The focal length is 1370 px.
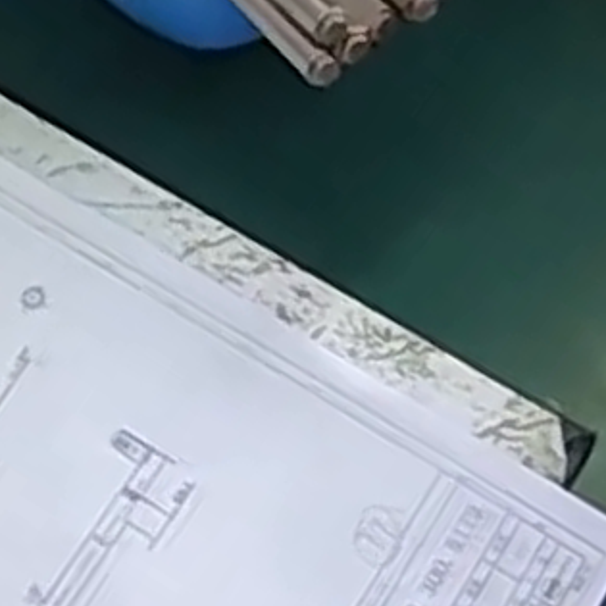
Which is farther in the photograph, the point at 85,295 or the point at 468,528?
the point at 85,295

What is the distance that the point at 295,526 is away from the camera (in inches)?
13.27

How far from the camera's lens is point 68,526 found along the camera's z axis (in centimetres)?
34.5

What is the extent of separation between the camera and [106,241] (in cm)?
36.8

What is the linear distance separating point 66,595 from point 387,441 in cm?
8.5

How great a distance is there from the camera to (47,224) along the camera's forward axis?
0.372m

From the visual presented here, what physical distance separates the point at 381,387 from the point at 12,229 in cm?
10.8

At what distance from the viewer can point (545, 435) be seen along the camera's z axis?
1.122 feet

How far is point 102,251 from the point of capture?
36.8 cm

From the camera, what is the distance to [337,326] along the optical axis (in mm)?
360

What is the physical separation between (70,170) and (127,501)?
0.319 feet

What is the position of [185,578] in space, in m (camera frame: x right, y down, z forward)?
(-0.028, 0.066, 0.336)

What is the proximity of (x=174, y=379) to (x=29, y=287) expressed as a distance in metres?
0.047

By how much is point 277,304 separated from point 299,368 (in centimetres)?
2.2

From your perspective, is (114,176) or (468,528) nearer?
(468,528)

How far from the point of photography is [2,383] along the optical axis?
0.360m

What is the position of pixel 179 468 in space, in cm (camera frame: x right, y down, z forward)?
(-3.0, 4.1, 34.6)

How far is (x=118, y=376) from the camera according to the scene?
0.356 metres

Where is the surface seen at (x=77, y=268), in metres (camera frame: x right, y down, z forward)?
(-0.058, -0.009, 0.366)

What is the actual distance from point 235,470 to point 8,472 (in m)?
0.057
